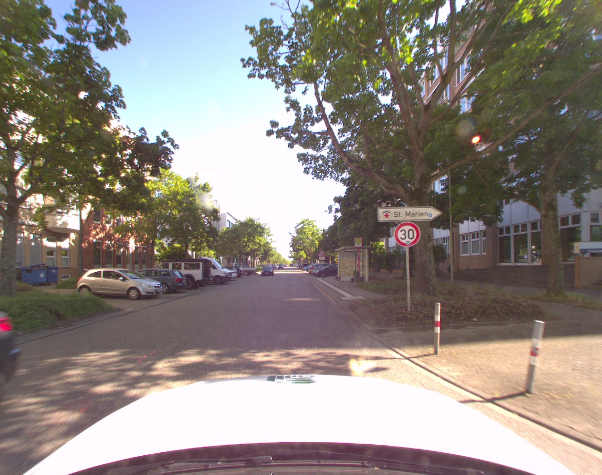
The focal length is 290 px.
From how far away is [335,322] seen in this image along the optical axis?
25.7ft

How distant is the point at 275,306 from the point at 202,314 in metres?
2.82

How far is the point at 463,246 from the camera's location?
100 ft

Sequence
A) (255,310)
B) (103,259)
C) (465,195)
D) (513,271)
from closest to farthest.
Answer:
(255,310) → (465,195) → (513,271) → (103,259)

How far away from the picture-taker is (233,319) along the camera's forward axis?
26.7ft

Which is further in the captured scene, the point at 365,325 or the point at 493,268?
the point at 493,268

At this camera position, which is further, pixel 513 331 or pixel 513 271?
pixel 513 271

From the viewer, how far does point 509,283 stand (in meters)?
16.5

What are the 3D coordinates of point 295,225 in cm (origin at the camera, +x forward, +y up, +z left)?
(6868, 254, 146)

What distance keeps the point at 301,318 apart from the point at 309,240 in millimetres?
59979

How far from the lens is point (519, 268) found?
19.8 metres

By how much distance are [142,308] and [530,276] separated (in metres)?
20.9

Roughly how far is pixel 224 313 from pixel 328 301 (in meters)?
4.91

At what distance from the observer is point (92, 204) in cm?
1678

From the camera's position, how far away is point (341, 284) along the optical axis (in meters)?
18.7

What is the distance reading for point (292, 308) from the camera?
33.3 ft

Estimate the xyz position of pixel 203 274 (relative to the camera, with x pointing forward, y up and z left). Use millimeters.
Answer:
(19297, -2495, 6589)

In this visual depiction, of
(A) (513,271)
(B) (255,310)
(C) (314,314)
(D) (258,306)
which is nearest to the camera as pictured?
(C) (314,314)

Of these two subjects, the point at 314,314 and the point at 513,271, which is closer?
the point at 314,314

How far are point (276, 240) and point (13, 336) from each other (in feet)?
234

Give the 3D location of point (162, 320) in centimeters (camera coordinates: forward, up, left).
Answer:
(814, -238, 403)

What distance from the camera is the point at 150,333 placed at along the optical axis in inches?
254

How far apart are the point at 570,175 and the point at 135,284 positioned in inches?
772
